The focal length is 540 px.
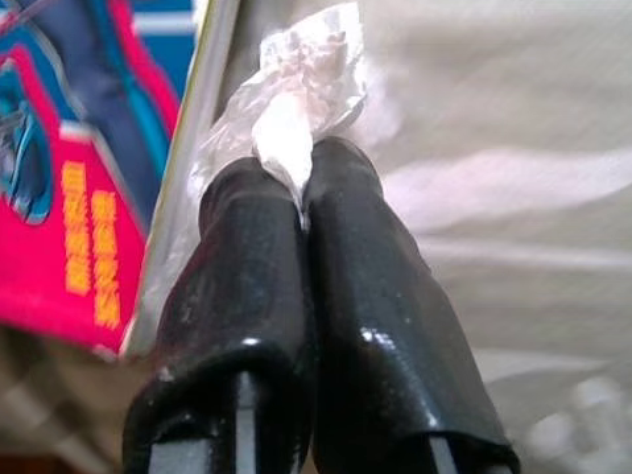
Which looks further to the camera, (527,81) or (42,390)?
(42,390)

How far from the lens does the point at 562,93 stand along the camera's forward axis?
110 millimetres

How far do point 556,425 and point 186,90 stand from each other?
0.100m

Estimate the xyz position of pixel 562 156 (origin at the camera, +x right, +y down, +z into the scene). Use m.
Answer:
(0.049, -0.016, 0.108)

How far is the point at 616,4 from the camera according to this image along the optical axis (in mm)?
110

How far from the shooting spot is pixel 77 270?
11.2cm

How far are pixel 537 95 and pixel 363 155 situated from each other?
0.037 m

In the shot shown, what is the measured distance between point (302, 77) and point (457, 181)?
0.140 ft

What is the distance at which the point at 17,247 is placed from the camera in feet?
0.380

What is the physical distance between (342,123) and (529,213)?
0.142 ft

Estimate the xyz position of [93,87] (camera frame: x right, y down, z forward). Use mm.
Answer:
(-49, -33, 115)

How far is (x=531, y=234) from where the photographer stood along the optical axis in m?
0.108

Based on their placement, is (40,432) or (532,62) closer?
(532,62)

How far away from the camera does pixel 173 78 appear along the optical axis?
0.110m

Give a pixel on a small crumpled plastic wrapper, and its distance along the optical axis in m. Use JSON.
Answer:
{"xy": [302, 77], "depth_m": 0.123}

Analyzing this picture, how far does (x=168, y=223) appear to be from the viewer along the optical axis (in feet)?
0.350

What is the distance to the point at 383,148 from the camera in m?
0.108
